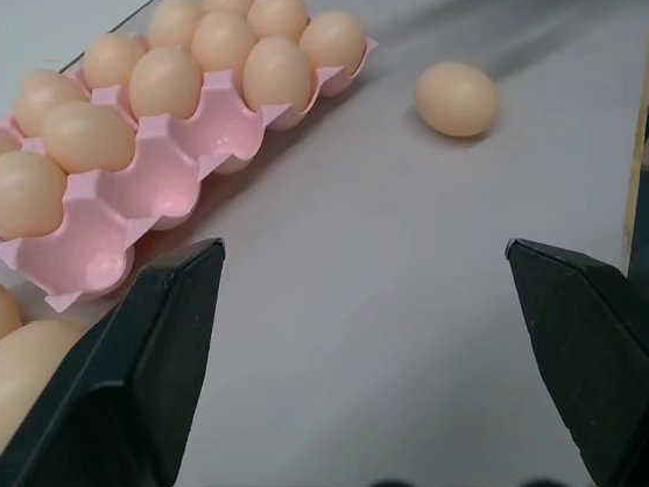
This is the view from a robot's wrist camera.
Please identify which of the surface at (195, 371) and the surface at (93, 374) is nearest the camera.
the surface at (93, 374)
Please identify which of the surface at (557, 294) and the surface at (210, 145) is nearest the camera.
the surface at (557, 294)
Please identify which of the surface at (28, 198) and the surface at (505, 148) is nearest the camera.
the surface at (28, 198)
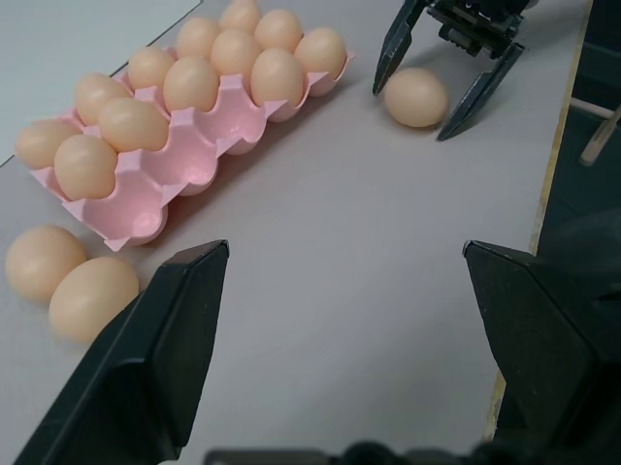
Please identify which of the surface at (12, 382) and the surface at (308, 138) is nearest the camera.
the surface at (12, 382)
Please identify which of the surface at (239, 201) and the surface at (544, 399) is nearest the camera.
the surface at (544, 399)
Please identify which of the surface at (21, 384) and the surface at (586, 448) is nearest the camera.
the surface at (586, 448)
